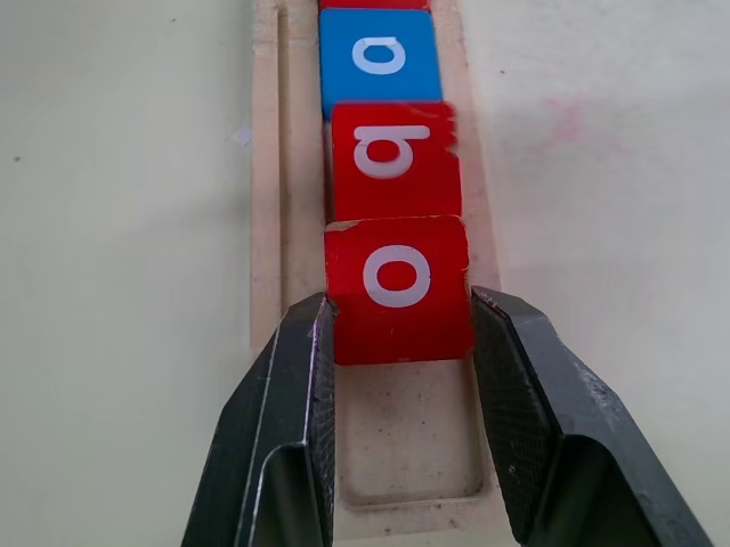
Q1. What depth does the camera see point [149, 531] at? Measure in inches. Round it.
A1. 4 in

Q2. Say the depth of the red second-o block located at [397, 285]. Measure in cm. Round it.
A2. 10 cm

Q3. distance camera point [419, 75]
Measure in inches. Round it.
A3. 5 in

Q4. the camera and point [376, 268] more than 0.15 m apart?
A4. no

